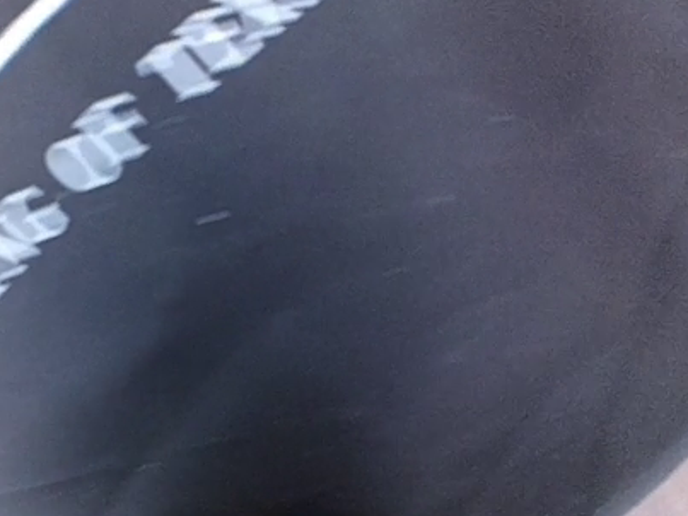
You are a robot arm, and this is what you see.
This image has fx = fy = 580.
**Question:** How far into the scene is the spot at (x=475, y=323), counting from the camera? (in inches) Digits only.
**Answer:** 3

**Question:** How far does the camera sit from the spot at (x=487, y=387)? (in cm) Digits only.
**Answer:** 9

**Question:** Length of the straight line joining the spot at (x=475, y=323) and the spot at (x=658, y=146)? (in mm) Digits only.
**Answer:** 42

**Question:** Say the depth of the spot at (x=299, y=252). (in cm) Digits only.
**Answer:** 7

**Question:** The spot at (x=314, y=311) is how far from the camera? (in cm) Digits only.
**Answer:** 8

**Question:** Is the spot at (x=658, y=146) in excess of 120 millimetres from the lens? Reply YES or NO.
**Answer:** NO.

